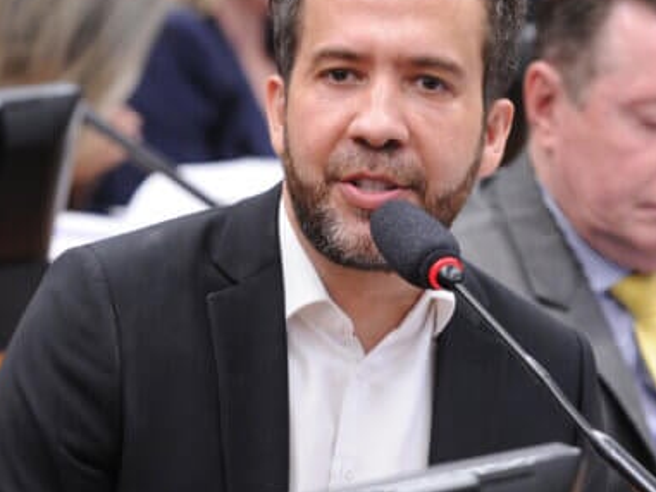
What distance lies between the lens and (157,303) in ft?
13.5

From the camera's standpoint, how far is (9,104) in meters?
5.85

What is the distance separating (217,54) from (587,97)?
2.93 metres

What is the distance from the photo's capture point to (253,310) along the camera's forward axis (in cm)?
416

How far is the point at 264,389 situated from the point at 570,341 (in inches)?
14.3

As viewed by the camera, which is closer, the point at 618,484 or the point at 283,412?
the point at 283,412

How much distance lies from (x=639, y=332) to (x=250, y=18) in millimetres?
3174

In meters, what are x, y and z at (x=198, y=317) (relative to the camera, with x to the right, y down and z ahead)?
(-0.10, 0.06, 4.14)

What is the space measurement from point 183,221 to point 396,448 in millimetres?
257

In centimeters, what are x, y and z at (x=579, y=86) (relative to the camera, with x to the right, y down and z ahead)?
(27, -17, 557)

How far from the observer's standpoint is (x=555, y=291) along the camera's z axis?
5451 millimetres

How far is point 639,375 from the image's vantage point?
18.3ft

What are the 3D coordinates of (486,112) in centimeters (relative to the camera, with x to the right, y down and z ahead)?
(13, -11, 423)

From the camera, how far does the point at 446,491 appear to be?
3135mm

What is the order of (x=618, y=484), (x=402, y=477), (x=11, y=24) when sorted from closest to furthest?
1. (x=402, y=477)
2. (x=618, y=484)
3. (x=11, y=24)

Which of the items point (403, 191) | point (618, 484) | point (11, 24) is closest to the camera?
point (403, 191)

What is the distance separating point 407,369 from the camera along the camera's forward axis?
4257 millimetres

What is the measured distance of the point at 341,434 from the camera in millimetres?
4187

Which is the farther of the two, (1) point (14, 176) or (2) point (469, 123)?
(1) point (14, 176)

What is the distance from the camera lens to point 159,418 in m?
4.07

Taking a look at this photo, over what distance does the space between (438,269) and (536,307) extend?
2.73 ft

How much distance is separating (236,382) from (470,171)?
25 centimetres
